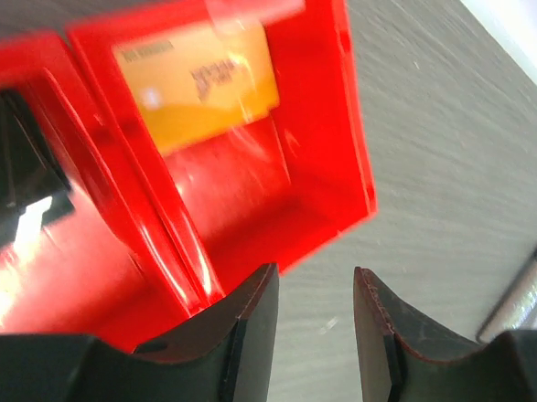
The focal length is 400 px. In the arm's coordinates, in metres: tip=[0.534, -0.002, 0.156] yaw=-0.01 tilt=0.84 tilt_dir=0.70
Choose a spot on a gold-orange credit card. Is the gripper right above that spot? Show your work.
Gold-orange credit card: pixel (196, 68)
Going straight down, the gripper lands at: (175, 192)
Gap right in the image ≈ 0.011 m
Gap up in the image ≈ 0.071 m
Image right, in the arm's axes = (cos(yaw), sin(yaw)) = (cos(-0.01), sin(-0.01)) = (1.000, -0.010)
Image up, in the arm's axes = (-sin(yaw), cos(yaw)) = (0.010, 1.000)
Move = gap right × image right + gap up × image up = 0.011 × (1.000, -0.010) + 0.071 × (0.010, 1.000) = (0.012, 0.071) m
New position = tip + move = (0.534, -0.002) + (0.012, 0.071) = (0.546, 0.069) m
Length of the move = √(0.012² + 0.071²) = 0.072 m
Lined up (within 0.02 m)? 0.072 ≥ 0.02, so no
